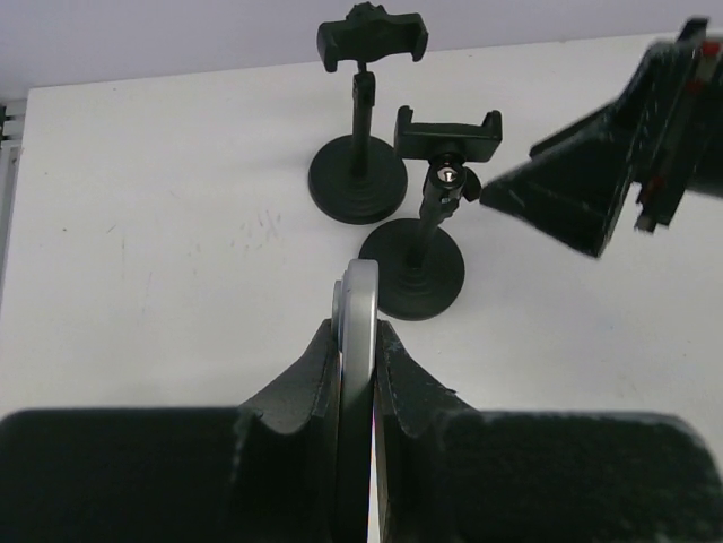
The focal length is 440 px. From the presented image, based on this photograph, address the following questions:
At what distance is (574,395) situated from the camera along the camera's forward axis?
1.410 ft

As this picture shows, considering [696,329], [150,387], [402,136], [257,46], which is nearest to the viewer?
[402,136]

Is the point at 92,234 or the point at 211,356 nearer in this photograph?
the point at 211,356

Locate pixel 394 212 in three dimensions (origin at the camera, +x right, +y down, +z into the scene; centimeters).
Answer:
(3.4, -7.4, 49.6)

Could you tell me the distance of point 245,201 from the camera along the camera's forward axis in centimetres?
49.1

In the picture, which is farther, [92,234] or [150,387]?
[92,234]

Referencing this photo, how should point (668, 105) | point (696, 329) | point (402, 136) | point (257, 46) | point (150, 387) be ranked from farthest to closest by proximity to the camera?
point (257, 46), point (696, 329), point (150, 387), point (402, 136), point (668, 105)

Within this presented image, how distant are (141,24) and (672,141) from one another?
0.534m

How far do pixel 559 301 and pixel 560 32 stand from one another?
1.274ft

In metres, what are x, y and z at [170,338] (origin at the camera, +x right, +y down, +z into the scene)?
(-0.190, 0.059, 0.432)

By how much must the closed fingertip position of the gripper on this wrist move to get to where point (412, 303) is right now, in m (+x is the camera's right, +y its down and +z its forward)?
(0.050, 0.008, 0.294)

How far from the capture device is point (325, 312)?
1.474ft

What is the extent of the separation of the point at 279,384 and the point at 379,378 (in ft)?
0.072

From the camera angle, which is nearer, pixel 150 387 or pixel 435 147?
pixel 435 147

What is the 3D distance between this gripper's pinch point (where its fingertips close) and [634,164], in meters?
0.154

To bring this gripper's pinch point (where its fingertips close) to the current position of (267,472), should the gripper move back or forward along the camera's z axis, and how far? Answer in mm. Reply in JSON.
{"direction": "back", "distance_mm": 106}

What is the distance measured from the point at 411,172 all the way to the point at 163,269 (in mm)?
293

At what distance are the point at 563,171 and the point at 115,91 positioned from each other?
0.542 m

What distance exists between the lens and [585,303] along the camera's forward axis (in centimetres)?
46.5

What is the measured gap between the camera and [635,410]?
1.401 ft

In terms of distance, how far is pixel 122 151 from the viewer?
0.508 meters

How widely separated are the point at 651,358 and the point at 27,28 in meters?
0.745

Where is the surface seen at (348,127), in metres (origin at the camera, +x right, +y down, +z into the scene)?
(-0.019, -0.183, 0.536)

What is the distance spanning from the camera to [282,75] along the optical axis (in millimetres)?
561

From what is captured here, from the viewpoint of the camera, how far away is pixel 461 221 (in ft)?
1.625

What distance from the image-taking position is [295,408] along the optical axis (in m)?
0.077

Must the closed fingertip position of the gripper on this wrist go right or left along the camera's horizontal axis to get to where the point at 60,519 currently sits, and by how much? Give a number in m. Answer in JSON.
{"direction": "left", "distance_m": 0.019}
